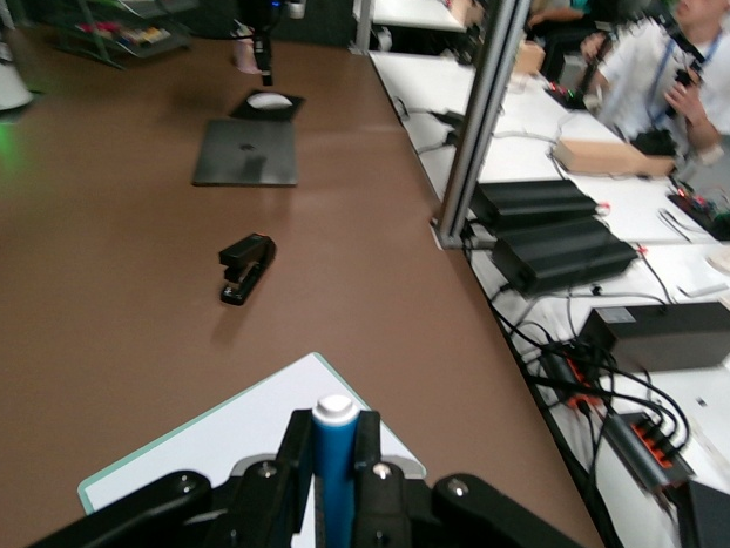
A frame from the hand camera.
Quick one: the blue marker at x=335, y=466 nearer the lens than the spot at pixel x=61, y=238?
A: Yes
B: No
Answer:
A
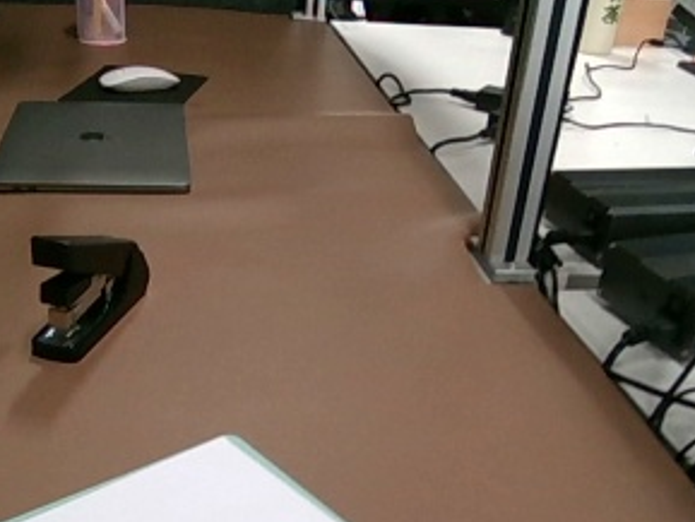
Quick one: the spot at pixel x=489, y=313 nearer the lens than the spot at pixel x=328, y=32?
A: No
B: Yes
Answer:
B
